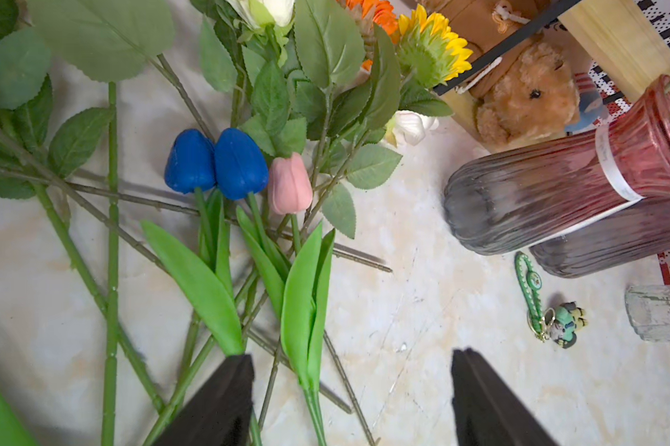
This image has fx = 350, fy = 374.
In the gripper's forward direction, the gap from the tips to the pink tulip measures 0.166 m.
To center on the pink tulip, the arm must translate left.
